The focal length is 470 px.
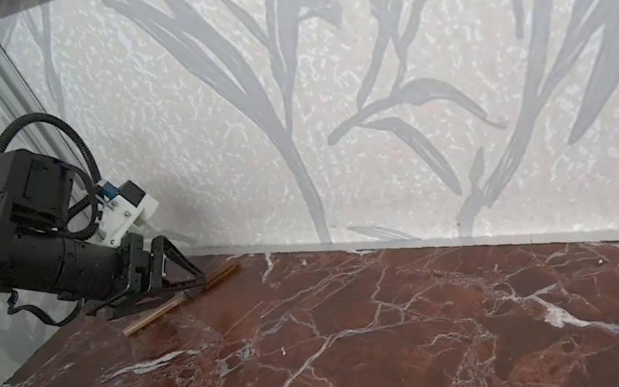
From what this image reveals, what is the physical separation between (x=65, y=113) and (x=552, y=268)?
70.1 cm

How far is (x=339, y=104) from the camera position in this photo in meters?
0.56

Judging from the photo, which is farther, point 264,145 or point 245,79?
point 264,145

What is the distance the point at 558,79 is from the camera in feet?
1.42

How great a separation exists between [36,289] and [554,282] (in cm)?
51.2

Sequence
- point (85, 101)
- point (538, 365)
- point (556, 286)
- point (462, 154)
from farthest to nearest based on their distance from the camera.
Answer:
point (85, 101), point (462, 154), point (556, 286), point (538, 365)

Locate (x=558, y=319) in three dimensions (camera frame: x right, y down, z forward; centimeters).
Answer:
(22.5, 10.7, 38.9)

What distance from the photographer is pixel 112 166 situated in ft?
2.63

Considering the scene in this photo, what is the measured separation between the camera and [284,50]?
1.832 ft

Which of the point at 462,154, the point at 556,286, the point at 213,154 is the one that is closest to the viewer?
the point at 556,286

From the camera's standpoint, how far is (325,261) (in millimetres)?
611

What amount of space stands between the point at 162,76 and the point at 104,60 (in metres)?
0.08

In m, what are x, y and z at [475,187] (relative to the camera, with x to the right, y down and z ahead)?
(0.195, -0.006, 0.529)

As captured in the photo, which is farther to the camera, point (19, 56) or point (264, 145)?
point (19, 56)

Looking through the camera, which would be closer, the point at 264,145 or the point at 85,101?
the point at 264,145

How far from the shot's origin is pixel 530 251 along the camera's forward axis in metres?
0.47

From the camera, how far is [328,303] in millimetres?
543

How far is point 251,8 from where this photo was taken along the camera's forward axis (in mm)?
550

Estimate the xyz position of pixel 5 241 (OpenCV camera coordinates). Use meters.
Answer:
(-0.264, 0.043, 0.482)

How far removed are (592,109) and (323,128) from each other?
0.30 meters

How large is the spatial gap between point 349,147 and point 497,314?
260 mm

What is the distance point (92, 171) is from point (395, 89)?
14.79 inches

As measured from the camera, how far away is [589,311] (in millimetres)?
382
